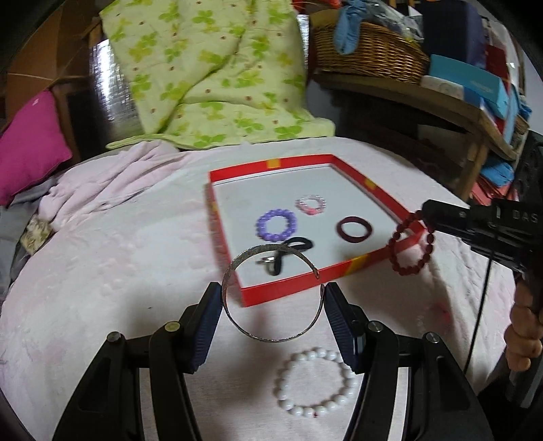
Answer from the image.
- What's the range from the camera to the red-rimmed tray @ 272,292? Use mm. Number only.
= 187
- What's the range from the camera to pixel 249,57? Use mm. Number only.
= 632
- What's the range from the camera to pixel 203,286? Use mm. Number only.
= 217
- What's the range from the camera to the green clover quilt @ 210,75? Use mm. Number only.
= 635
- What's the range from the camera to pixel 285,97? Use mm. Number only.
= 728
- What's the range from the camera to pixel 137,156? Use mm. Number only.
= 411
